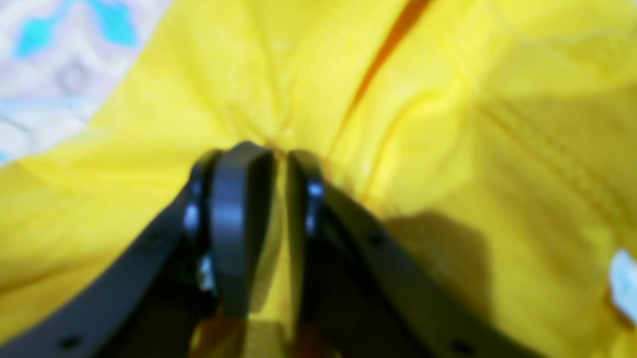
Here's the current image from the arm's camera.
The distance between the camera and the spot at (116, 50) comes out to 15.2 cm.
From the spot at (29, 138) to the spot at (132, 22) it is 6.3 cm.
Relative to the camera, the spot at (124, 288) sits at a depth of 6.4 cm.
